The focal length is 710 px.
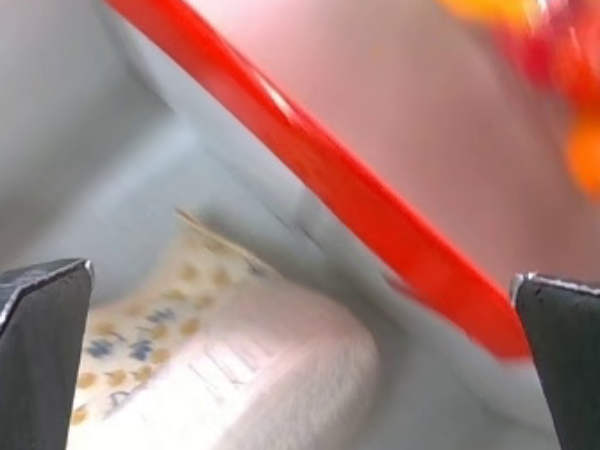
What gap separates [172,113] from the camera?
0.677 ft

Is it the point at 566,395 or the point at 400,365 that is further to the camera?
the point at 400,365

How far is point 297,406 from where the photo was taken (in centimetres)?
17.1

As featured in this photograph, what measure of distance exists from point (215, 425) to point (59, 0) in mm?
133

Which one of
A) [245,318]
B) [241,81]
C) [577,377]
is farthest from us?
[245,318]

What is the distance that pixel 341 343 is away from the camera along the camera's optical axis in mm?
180

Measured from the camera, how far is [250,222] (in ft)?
0.664

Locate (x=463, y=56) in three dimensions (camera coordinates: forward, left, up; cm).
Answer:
(21.2, -4.7, 4.9)

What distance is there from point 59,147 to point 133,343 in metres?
0.065

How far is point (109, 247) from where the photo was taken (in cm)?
19.8

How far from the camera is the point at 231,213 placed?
0.202 meters

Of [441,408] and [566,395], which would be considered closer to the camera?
[566,395]

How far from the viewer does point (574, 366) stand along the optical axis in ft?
0.296

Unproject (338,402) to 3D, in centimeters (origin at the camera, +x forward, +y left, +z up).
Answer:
(17.8, -1.0, -4.5)

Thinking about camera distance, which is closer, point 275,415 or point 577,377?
point 577,377

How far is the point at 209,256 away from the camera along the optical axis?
0.621 feet

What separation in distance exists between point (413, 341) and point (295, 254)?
0.134 ft

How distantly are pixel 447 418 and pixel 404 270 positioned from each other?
78 mm

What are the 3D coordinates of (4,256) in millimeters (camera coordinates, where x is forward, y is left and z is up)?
(195, 84, -9)

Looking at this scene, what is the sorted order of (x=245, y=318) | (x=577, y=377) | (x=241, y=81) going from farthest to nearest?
(x=245, y=318)
(x=241, y=81)
(x=577, y=377)

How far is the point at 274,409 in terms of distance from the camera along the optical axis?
16.8 cm
